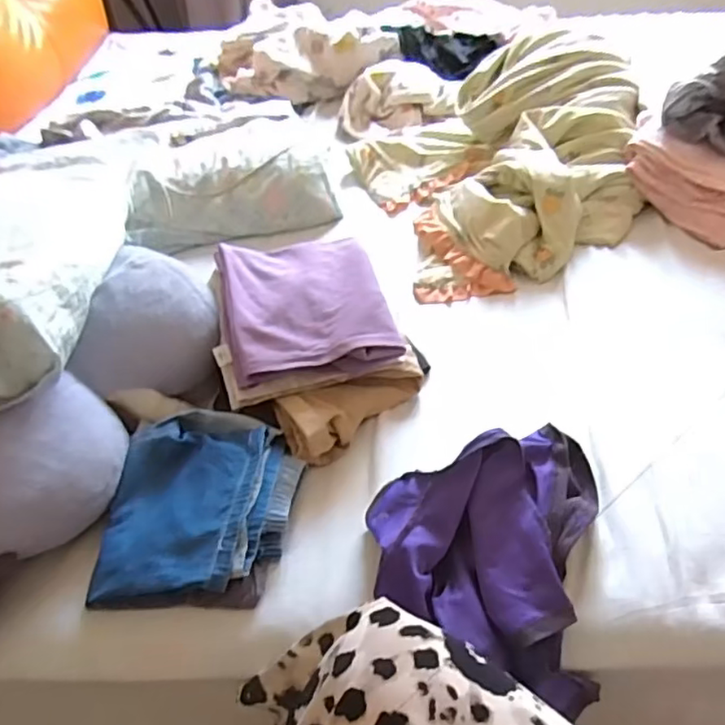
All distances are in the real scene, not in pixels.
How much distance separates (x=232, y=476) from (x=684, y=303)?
2.191ft

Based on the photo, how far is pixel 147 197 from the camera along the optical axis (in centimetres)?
110.6

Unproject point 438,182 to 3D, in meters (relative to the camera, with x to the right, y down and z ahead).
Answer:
(0.149, -0.321, 1.170)

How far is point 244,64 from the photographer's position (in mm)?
1633

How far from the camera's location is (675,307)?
0.850m

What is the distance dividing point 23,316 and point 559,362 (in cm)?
61.0

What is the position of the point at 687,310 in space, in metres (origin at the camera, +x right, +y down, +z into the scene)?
(0.465, -0.071, 0.840)

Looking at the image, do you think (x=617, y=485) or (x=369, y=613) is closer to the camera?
(x=369, y=613)

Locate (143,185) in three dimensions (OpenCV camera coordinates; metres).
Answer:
(-0.354, -0.281, 1.110)

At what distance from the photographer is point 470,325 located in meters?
0.885

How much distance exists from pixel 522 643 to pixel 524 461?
17.9 cm

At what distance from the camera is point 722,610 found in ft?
1.736

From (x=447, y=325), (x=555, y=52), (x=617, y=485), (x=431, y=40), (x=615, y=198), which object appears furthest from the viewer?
(x=431, y=40)

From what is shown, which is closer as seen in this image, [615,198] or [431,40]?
[615,198]

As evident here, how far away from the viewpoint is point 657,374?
76.9cm

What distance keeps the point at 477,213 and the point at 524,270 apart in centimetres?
11.5

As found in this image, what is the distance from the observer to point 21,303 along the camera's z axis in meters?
0.579

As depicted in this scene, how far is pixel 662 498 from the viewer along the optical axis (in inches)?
24.52

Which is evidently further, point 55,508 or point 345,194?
point 345,194

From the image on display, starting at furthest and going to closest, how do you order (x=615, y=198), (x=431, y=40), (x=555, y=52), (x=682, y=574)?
1. (x=431, y=40)
2. (x=555, y=52)
3. (x=615, y=198)
4. (x=682, y=574)

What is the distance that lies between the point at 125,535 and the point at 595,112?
967 millimetres

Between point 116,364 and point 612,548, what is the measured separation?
58.8cm

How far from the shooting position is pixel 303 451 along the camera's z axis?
0.696 m
